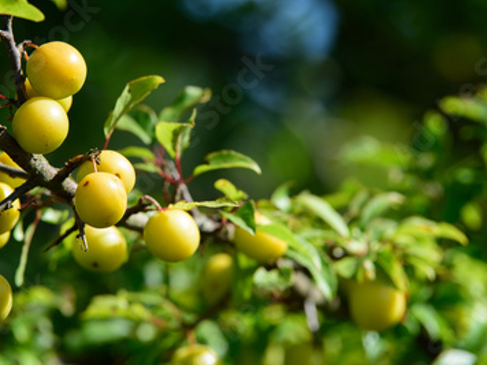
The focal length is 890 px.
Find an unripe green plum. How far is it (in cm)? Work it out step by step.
Pixel: (110, 167)
Opposite edges: (82, 163), (133, 171)
Size in the image = √((133 - 82)² + (171 - 163)²) = 52 px
Real size ≈ 2.6 cm
Distance from the camera = focal length · real size / size in the image = 890 · 2.6 / 52 = 44.5 cm
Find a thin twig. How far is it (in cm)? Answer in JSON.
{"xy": [2, 205], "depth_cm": 42.3}
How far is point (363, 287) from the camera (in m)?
0.602
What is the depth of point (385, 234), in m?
0.590
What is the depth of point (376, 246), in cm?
58.2
